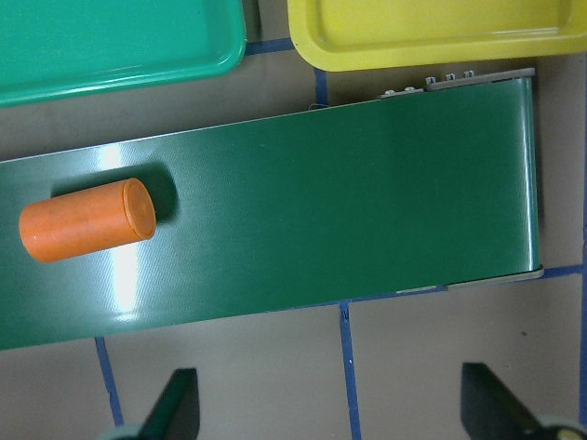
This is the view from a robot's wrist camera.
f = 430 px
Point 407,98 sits 0.310 m from the camera.
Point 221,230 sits 0.333 m from the camera.
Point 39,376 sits 0.436 m from the camera.
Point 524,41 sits 0.338 m from the camera.
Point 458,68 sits 0.367 m from the camera.
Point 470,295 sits 0.414 m from the camera.
